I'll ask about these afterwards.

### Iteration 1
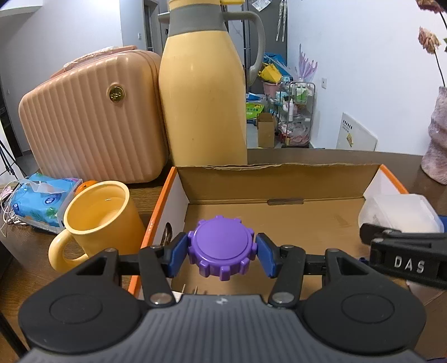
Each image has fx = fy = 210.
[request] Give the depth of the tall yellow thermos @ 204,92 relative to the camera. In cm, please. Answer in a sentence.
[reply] It's about 27.0 centimetres away.

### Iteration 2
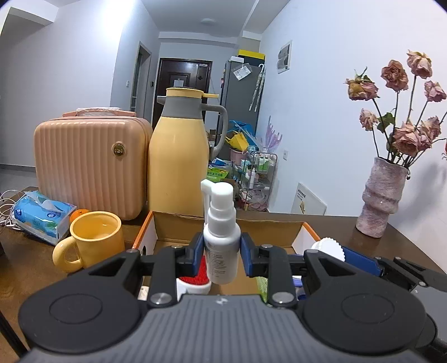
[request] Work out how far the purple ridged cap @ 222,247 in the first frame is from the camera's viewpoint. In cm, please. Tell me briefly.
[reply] About 13.8 centimetres.
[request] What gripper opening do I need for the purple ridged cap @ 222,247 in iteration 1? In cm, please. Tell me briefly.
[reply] 4.7 centimetres wide.
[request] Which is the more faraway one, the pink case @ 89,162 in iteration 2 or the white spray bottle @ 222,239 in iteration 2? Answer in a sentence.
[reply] The pink case is more distant.
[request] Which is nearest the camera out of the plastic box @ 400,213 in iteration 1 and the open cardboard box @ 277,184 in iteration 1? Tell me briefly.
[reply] The plastic box, it seems.
